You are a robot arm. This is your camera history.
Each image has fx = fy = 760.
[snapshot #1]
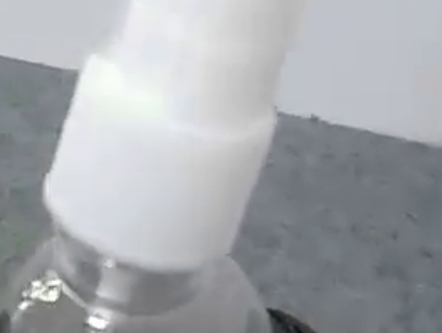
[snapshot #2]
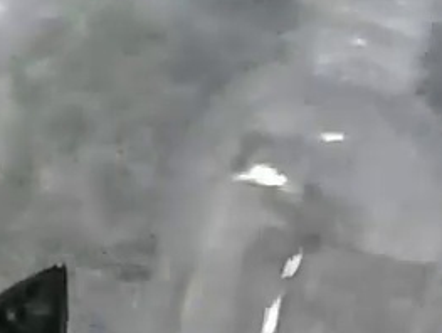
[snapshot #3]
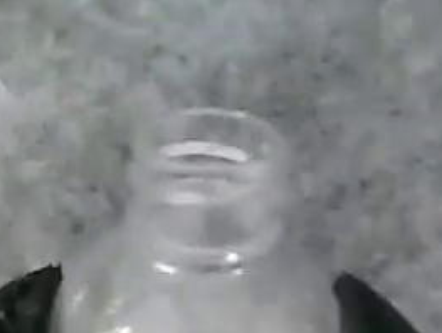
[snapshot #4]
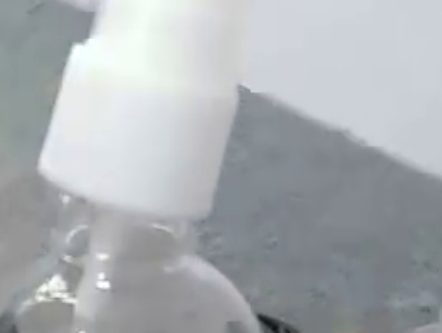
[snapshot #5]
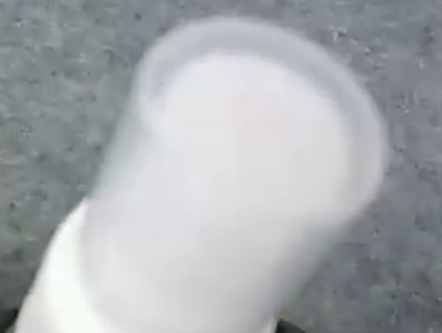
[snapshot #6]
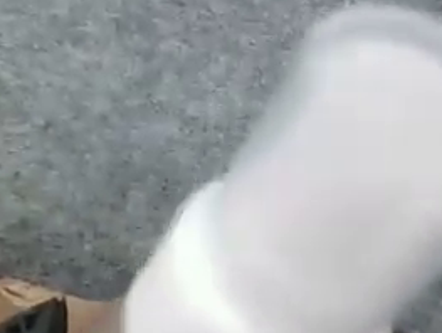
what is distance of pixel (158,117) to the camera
10.3 inches.

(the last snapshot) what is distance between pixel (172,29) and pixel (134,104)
1.4 inches.

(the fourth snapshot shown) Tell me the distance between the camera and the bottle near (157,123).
3.8 inches.

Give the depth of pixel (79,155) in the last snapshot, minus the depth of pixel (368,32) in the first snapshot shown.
-3.5 inches.

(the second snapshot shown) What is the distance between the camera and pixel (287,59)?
5.3 inches.

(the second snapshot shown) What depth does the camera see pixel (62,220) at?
5.4 inches.

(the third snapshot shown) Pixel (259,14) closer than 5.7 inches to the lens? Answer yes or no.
Yes.

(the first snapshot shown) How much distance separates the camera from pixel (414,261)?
13.0 inches.

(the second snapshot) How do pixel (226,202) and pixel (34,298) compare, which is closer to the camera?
Pixel (34,298).

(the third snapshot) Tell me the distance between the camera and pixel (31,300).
4.4 inches.

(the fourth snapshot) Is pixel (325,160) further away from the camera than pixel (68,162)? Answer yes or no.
Yes.

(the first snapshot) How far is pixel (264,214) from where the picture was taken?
13.5 inches.

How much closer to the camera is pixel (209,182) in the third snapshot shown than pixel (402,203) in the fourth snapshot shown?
12.3 inches.

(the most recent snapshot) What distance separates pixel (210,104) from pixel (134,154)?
1.3 inches.

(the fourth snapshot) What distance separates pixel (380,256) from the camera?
15.3 inches.

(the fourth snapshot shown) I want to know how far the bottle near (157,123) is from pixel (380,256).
12.1 inches.

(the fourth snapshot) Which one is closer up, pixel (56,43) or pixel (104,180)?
Pixel (104,180).

